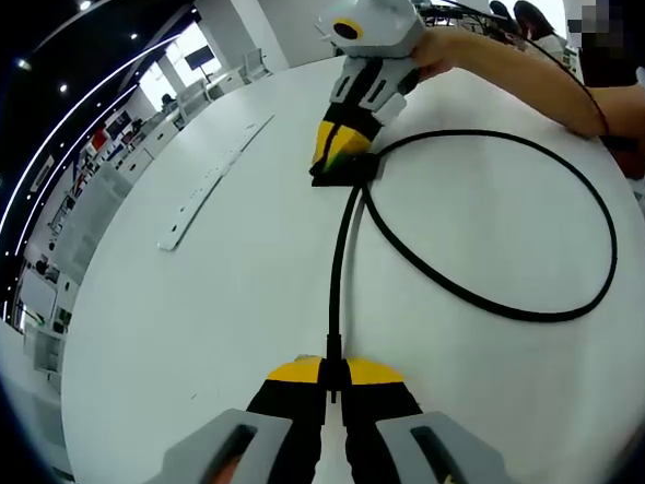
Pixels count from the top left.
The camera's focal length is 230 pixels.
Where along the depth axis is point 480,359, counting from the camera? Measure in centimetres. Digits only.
9.2
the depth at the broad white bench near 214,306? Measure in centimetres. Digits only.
17.5
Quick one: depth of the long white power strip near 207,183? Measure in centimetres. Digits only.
30.5
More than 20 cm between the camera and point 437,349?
Nope.
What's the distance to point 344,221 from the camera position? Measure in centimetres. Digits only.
16.7
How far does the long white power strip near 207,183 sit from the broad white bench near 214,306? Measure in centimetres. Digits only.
20.9
